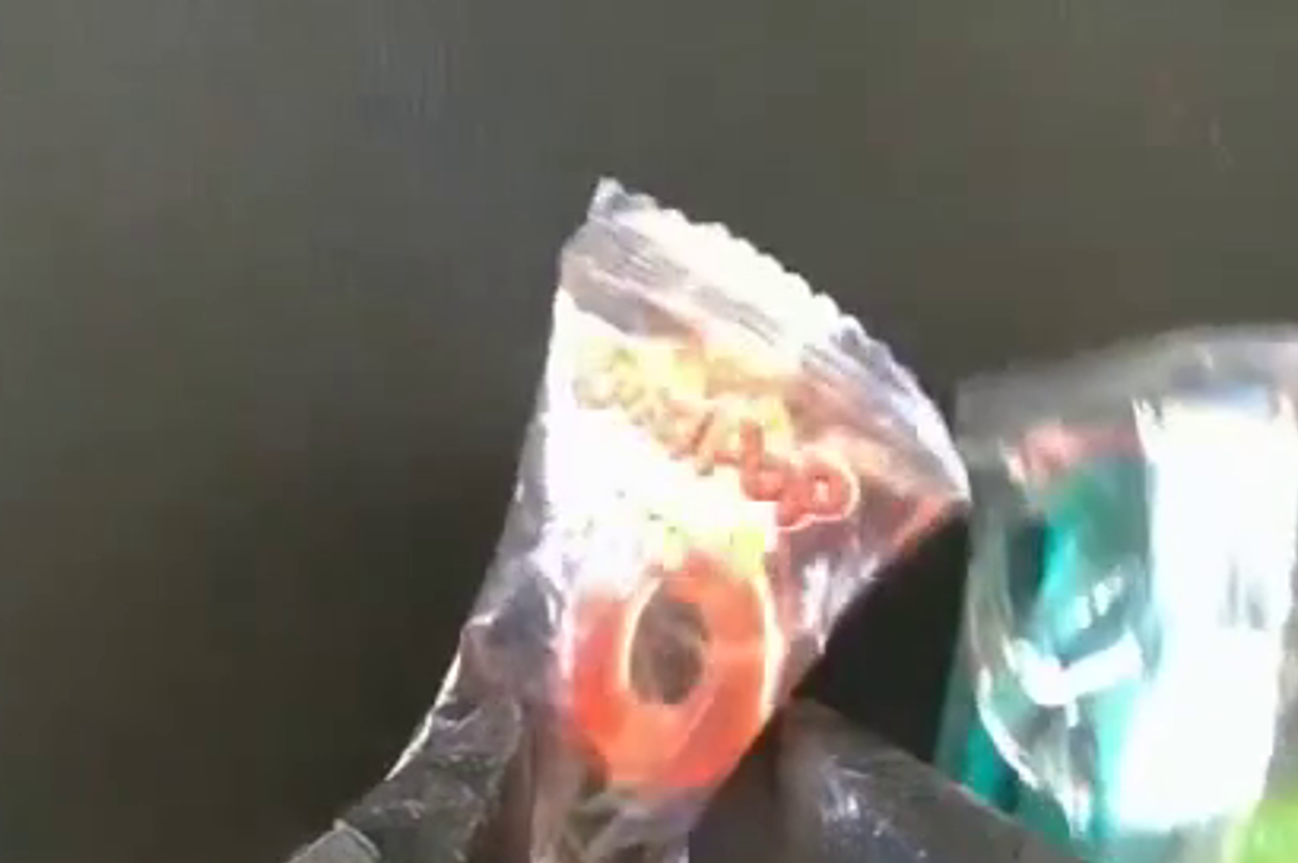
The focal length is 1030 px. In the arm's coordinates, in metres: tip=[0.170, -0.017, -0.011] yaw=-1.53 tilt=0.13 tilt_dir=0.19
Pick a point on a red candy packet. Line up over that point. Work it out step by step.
Red candy packet: at (741, 467)
Spot straight below the gripper: (664, 751)
Gap right in the picture: about 0.005 m
Gap up in the picture: about 0.031 m
Picture right, in the arm's axes = (cos(yaw), sin(yaw)) = (cos(-1.53), sin(-1.53)) = (0.041, -0.999)
Picture up, in the arm's axes = (-sin(yaw), cos(yaw)) = (0.999, 0.041)
Move = gap right * picture right + gap up * picture up = 0.005 * (0.041, -0.999) + 0.031 * (0.999, 0.041) = (0.031, -0.004) m
Goal = tip + move = (0.170, -0.017) + (0.031, -0.004) = (0.201, -0.021) m
Length of the move = sqrt(0.031^2 + (-0.004)^2) = 0.031 m
Already lined up (within 0.02 m)? 0.031 >= 0.02, so no
